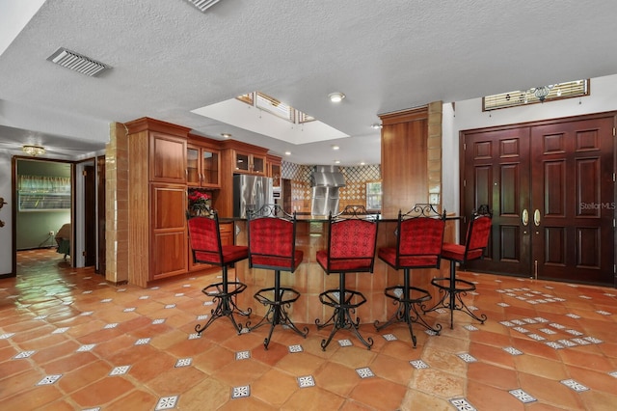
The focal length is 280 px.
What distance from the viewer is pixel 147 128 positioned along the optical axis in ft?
12.8

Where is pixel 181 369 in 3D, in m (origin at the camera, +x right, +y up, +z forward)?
(-0.89, -1.16, 1.96)

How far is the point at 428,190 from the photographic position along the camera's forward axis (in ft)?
11.0

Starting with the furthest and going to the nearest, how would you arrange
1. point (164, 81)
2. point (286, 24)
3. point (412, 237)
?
point (164, 81), point (412, 237), point (286, 24)

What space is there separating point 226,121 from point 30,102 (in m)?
2.19

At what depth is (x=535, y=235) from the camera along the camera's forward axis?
4.24 meters

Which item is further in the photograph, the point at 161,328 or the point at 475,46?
the point at 161,328

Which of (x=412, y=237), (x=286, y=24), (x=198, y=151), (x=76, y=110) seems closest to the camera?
(x=286, y=24)

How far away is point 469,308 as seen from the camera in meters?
3.10

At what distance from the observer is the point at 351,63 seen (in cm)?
237

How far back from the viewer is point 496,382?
5.90 feet

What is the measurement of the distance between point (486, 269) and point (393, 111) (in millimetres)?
3064

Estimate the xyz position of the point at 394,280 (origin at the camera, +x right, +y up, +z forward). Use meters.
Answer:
(0.87, -0.75, 2.80)

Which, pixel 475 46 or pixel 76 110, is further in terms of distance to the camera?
pixel 76 110

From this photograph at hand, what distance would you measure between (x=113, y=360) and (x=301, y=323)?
1.53 metres

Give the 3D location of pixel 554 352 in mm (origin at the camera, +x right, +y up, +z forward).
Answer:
(1913, -1142, 2162)

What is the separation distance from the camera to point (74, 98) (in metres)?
3.12

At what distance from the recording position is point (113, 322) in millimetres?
2770

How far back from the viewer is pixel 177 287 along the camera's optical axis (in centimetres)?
401

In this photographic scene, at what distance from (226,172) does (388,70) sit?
12.0ft

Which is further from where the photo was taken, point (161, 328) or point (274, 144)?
point (274, 144)

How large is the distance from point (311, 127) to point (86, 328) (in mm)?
4368

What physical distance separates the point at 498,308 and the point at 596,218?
7.38 feet
